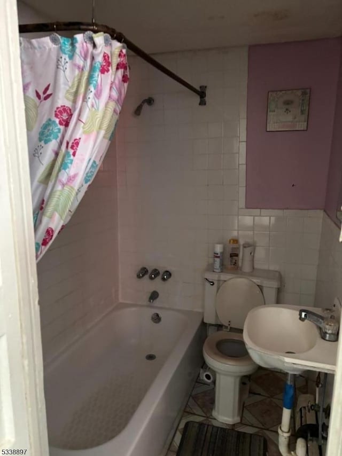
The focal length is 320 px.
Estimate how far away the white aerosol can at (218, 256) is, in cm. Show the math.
Edge pixels: (218, 243), (217, 272)
Physical span ≈ 20.6 cm
Span in pixels = √((218 − 217)² + (272 − 243)²) = 29 px
Depth = focal length × physical span / span in pixels = 320 × 20.6 / 29 = 227.3 cm
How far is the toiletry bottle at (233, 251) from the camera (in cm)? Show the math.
Edge pixels: (234, 237), (234, 269)
Physical span ≈ 22.7 cm
Span in pixels = 269 − 237 = 32 px
Depth = focal length × physical span / span in pixels = 320 × 22.7 / 32 = 227.0 cm
